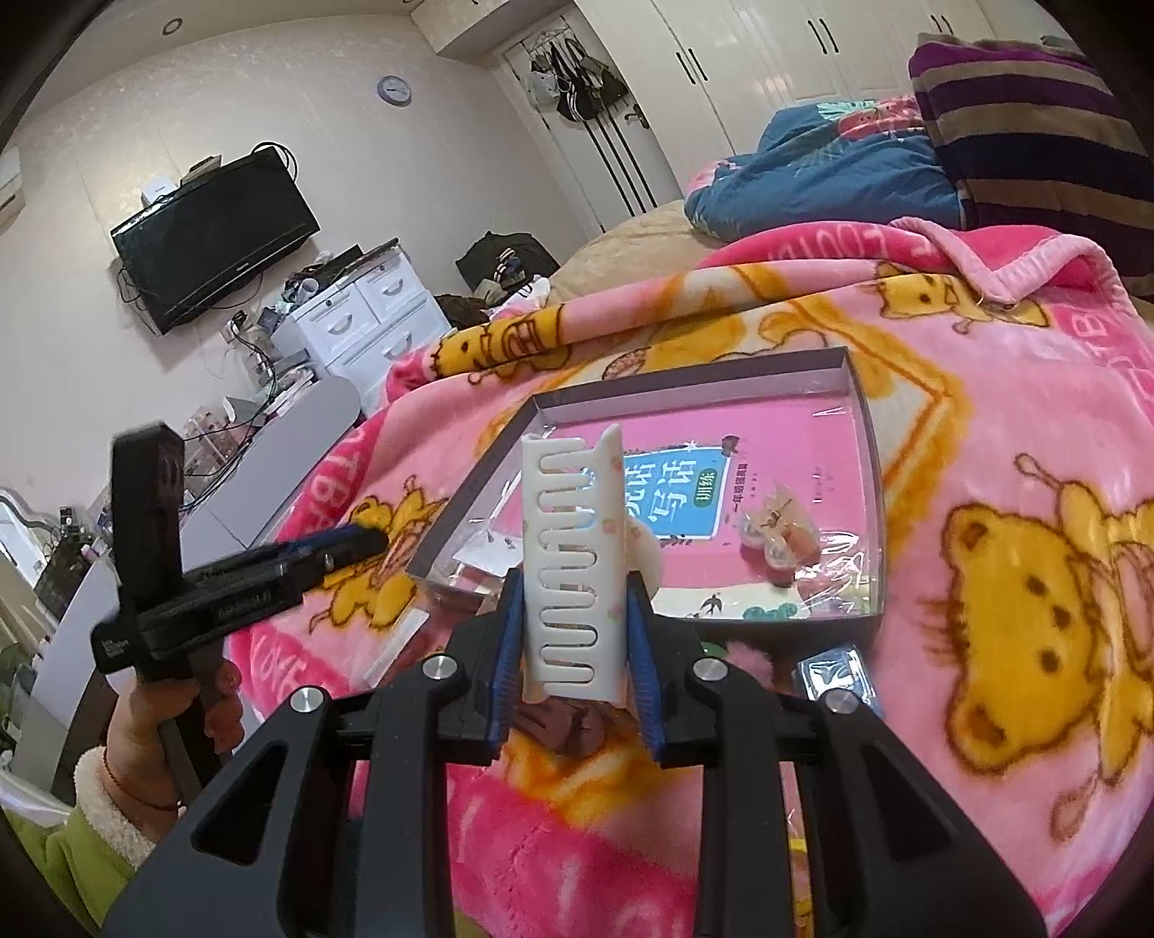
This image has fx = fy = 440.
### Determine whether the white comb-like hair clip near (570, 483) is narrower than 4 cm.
yes

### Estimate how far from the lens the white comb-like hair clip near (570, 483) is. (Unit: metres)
Maybe 0.109 m.

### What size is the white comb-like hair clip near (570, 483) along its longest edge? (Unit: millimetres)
65 mm end to end.

